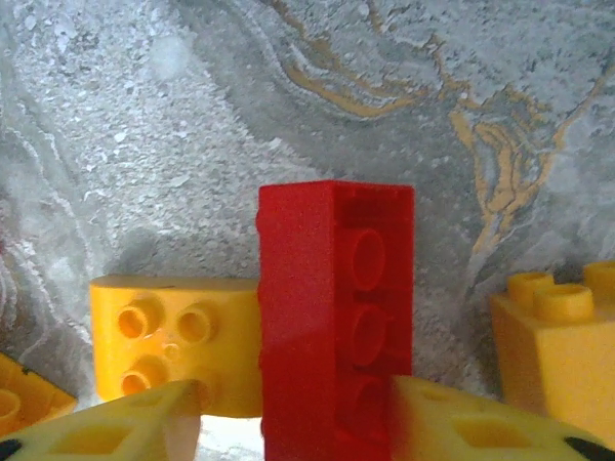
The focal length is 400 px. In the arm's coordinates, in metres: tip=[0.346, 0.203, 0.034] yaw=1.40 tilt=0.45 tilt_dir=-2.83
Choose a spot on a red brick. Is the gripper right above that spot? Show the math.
Red brick: pixel (338, 328)
Where the gripper would land: (292, 397)
Gap right in the image: about 0.013 m
Gap up in the image: about 0.020 m
Image right, in the arm's axes = (cos(yaw), sin(yaw)) = (cos(1.40), sin(1.40)) = (0.170, 0.985)
Image up, in the arm's axes = (-sin(yaw), cos(yaw)) = (-0.985, 0.170)
Move = gap right * image right + gap up * image up = 0.013 * (0.170, 0.985) + 0.020 * (-0.985, 0.170) = (-0.017, 0.016) m
Goal = tip + move = (0.346, 0.203) + (-0.017, 0.016) = (0.329, 0.219) m
Length of the move = sqrt((-0.017)^2 + 0.016^2) = 0.023 m
Lined up (within 0.02 m)? 0.023 >= 0.02, so no
